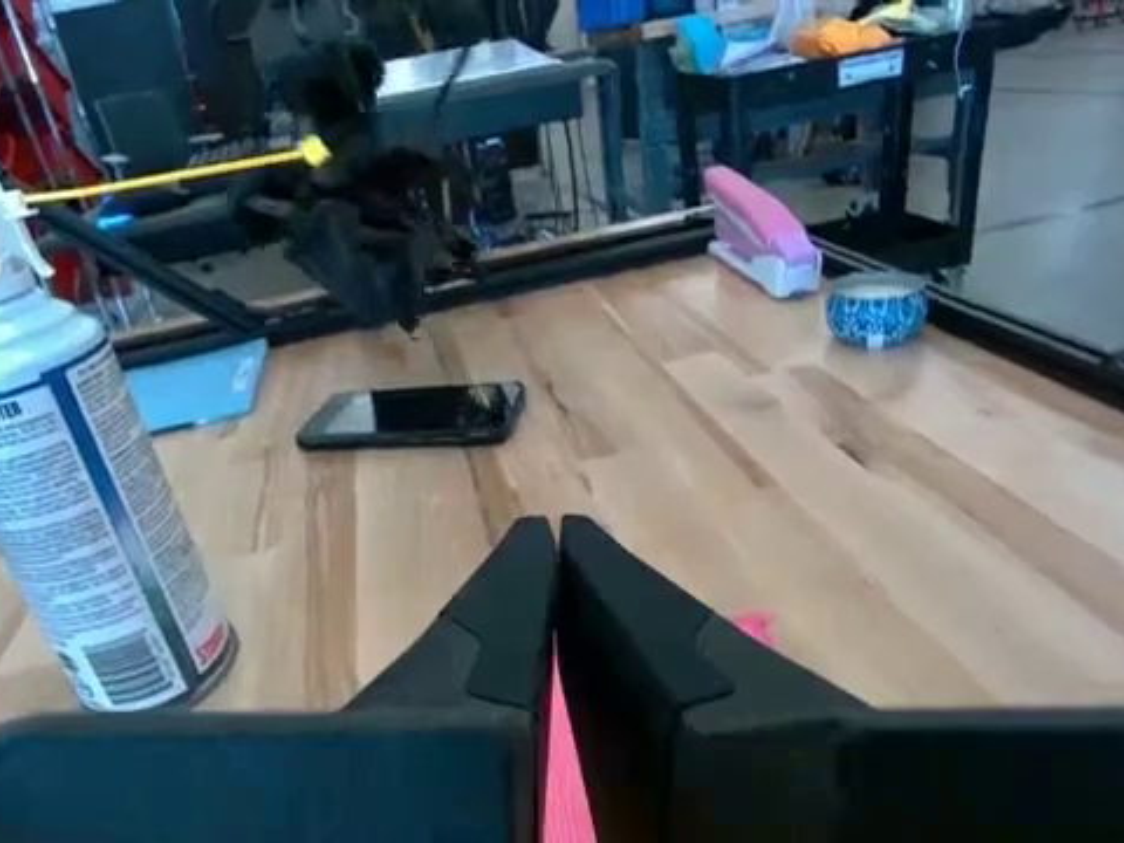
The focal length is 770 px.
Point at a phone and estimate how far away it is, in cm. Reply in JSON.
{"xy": [455, 417], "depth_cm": 51.1}
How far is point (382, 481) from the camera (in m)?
0.470
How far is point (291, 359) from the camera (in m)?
0.707
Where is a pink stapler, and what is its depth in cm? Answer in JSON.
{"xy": [762, 244], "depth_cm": 63.6}
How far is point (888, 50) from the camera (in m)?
2.392
